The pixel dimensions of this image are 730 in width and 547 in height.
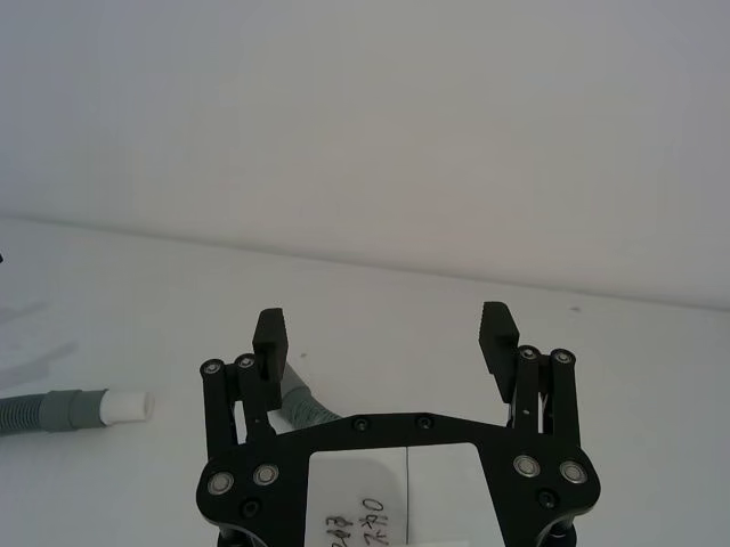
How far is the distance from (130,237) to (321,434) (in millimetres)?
484

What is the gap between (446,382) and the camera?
0.36m

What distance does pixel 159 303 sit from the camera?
16.58 inches

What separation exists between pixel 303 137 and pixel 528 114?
198 mm

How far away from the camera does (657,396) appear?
0.35 meters

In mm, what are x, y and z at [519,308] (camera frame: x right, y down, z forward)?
(148, 34, 434)

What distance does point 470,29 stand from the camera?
33.9 centimetres

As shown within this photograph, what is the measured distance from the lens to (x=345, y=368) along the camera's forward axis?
367 millimetres

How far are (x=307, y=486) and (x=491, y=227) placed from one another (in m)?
0.36

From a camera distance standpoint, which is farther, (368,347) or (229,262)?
(229,262)

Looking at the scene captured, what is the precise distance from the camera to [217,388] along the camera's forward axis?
5.51 inches

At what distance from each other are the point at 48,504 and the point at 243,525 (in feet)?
0.82

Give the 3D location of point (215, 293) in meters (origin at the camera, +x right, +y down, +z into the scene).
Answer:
(-0.149, 0.020, 0.438)

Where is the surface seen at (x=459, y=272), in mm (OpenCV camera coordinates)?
(95, -1, 466)

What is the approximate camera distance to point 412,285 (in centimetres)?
46.0

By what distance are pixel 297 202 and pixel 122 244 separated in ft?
0.70

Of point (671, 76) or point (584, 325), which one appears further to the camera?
point (584, 325)

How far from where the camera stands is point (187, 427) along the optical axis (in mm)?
313

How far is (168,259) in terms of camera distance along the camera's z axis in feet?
1.58

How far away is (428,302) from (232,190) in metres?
0.23

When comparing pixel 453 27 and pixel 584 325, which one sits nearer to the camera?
pixel 453 27
